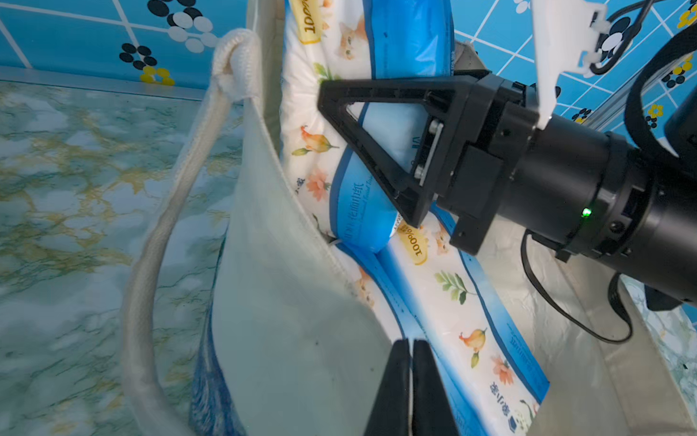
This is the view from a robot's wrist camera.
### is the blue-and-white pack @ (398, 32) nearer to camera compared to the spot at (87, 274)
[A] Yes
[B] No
A

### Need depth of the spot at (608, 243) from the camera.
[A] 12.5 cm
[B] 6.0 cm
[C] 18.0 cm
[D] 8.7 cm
A

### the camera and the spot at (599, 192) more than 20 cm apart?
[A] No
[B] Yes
A

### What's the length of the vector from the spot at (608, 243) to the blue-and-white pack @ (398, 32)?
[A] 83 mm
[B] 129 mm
B

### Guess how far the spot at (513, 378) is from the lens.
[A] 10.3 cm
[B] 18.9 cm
B

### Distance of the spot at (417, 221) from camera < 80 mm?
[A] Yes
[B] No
B

